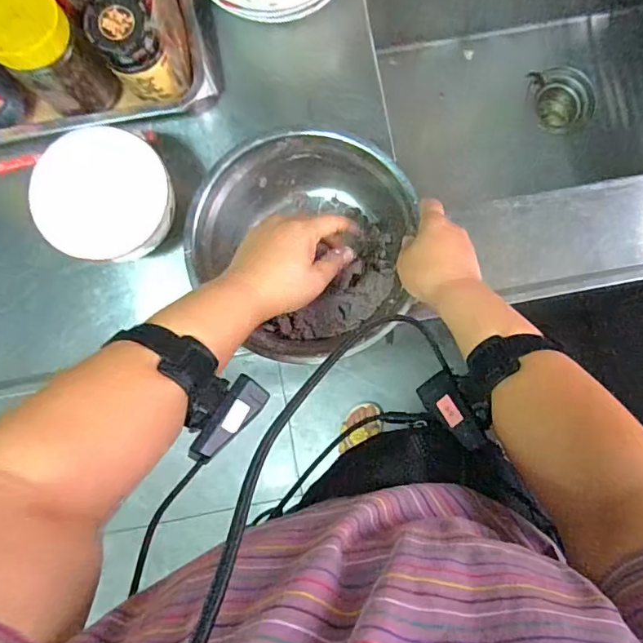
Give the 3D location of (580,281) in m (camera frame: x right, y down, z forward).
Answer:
(0.308, -0.045, 0.545)

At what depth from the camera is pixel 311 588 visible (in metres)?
0.20

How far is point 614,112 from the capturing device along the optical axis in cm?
84.7

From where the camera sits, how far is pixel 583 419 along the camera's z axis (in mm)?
280

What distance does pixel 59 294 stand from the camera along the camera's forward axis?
2.032ft

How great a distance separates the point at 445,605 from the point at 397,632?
0.03 meters

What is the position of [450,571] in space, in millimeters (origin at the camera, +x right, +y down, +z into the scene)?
(60, 115, 211)

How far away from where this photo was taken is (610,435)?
26.8 centimetres

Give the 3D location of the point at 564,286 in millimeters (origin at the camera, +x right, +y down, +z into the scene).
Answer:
(289, -39, 547)

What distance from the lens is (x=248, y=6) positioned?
1.941 ft

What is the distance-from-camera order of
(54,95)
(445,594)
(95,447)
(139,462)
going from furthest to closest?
(54,95) > (139,462) > (95,447) > (445,594)

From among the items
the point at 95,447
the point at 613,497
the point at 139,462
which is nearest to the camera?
the point at 613,497

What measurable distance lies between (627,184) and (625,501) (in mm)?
435

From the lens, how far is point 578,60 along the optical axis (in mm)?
846

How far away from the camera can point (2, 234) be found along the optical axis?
0.63m

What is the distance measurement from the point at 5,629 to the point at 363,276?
1.364 ft

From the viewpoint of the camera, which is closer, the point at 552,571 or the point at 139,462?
the point at 552,571

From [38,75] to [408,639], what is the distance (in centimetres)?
61.3

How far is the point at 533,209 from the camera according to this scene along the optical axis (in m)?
0.55

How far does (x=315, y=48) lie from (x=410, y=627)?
689 millimetres

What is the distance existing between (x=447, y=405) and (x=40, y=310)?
481mm

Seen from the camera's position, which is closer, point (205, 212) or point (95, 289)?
point (205, 212)
